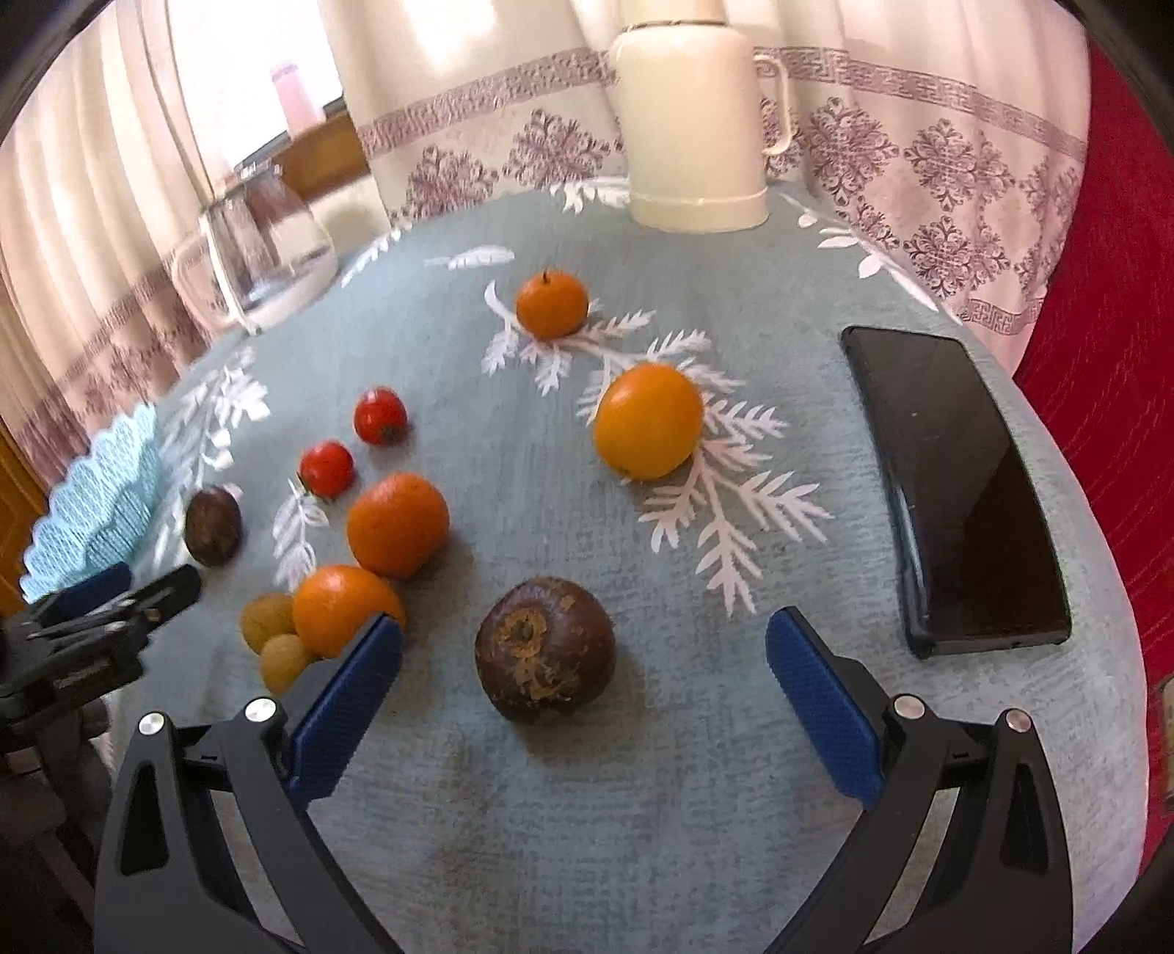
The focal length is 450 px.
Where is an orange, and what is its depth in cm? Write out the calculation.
Location: (650, 419)
Opposite edges: (622, 473), (676, 369)
Apparent size = sqrt((676 - 622)^2 + (473 - 369)^2) = 117 px
True size ≈ 4.1 cm
Distance from the camera = focal length * true size / apparent size = 450 * 4.1 / 117 = 15.8 cm
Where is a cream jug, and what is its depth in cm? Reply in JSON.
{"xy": [698, 187], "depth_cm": 28.7}
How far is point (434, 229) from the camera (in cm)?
45.2
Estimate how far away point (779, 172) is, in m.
0.479
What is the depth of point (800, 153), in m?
0.434
